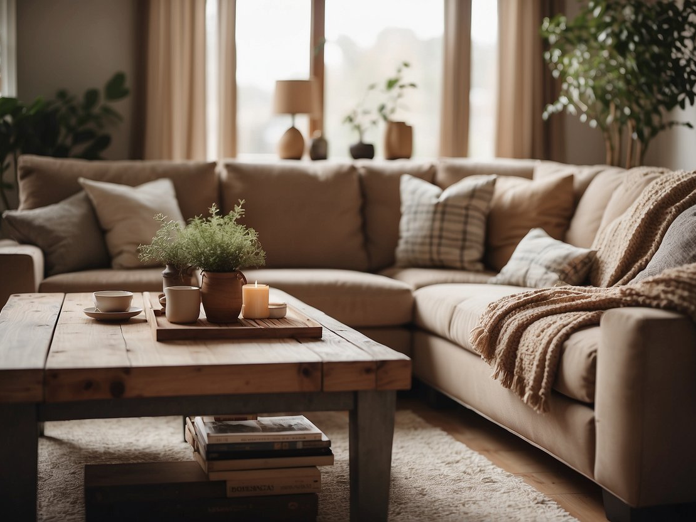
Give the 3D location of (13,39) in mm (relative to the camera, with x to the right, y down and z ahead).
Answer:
(-1742, -1156, 4249)

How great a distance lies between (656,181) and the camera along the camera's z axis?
9.11ft

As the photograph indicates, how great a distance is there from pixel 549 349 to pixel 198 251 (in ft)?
3.02

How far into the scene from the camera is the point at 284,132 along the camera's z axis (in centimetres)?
450

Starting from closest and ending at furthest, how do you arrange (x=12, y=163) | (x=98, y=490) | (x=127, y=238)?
(x=98, y=490) → (x=127, y=238) → (x=12, y=163)

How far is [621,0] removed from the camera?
15.2ft

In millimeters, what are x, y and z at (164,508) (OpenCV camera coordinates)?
(-399, 539, 1776)

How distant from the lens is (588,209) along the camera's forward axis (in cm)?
330

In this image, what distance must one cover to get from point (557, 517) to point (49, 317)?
1.43m

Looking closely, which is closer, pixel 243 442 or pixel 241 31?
pixel 243 442

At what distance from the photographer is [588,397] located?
1970 mm

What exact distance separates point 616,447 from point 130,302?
1300mm

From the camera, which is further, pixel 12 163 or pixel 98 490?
pixel 12 163

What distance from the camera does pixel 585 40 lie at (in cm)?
415

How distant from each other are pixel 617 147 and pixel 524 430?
7.93 feet

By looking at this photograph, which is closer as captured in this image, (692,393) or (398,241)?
(692,393)

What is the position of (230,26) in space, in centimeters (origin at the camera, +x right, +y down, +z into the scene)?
(-65, -129, 450)

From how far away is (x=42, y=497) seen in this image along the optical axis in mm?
2070

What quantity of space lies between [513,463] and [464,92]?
2928 millimetres

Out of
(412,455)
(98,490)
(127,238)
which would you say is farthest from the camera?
(127,238)

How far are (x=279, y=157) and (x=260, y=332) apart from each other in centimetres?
257

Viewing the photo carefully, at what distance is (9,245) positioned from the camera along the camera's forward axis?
3.26 m

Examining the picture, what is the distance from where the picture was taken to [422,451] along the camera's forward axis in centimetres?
253
